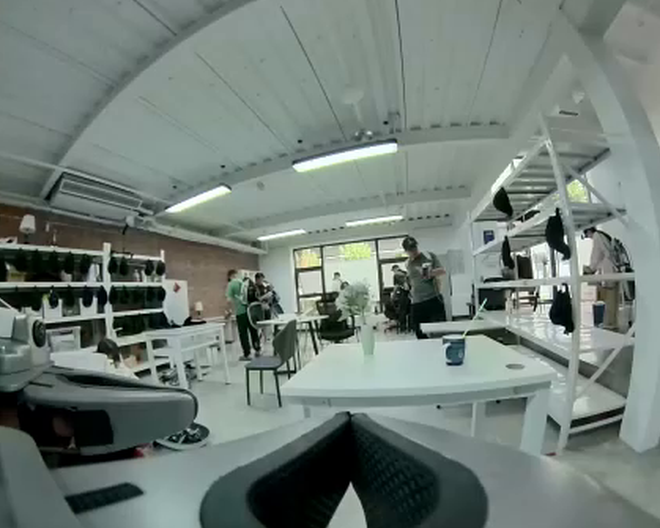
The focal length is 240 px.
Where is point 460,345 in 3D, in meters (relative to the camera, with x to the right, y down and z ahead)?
(0.380, 0.234, 0.604)

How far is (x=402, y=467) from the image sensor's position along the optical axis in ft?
0.214

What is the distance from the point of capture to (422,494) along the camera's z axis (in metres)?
0.053

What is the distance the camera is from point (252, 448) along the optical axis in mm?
73

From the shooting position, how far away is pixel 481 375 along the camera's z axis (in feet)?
1.606

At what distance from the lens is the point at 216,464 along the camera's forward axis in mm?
61

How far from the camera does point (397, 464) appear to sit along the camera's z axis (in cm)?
6.8

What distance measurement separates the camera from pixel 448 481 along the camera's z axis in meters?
0.049

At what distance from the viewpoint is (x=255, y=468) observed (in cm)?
6.0

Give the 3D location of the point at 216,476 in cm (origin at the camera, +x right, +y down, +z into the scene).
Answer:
(-3.8, 6.6, 5.5)

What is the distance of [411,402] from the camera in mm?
495

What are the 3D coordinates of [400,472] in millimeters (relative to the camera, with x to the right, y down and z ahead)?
(25, 76, 66)
